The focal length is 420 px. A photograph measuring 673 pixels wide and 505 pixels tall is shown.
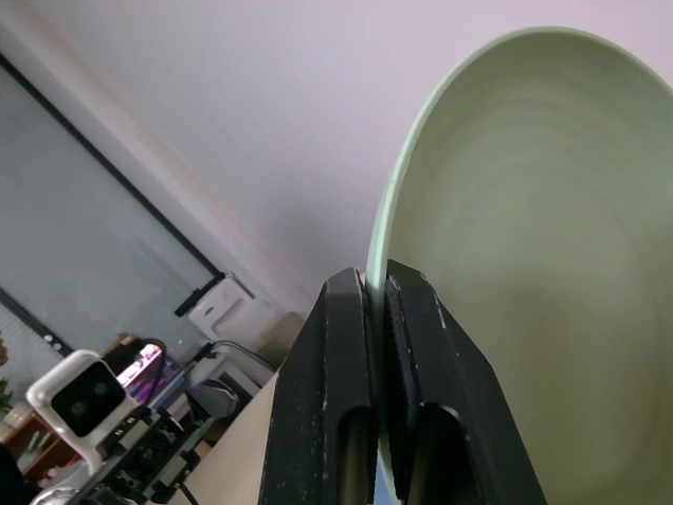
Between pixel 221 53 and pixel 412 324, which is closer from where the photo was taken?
pixel 412 324

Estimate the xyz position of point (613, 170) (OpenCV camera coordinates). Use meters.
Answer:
(0.105, -0.031, 0.158)

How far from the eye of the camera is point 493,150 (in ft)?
0.44

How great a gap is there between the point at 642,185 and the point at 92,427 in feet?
1.07

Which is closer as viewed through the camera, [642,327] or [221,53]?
[642,327]

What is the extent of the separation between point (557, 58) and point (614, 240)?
7.7cm

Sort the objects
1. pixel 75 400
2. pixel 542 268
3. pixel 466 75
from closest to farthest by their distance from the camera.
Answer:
pixel 466 75 < pixel 542 268 < pixel 75 400

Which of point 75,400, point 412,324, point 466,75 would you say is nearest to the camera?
point 412,324

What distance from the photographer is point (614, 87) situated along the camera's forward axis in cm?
14.2

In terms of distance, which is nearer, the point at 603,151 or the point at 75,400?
the point at 603,151

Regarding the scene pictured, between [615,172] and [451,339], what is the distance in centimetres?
13.3

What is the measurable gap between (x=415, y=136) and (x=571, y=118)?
87 millimetres

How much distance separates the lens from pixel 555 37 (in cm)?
12.0

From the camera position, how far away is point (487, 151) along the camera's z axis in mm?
134

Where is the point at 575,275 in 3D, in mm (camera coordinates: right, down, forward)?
(88, 9, 154)

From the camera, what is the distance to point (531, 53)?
120mm

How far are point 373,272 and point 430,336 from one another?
0.065 feet

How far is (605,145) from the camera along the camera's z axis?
0.15 m

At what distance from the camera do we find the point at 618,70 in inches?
5.41

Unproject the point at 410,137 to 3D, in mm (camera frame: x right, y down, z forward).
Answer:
(16, -25, 91)

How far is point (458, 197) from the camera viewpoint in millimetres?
129

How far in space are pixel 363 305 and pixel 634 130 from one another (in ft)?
0.46

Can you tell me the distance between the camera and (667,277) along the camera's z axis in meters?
0.16
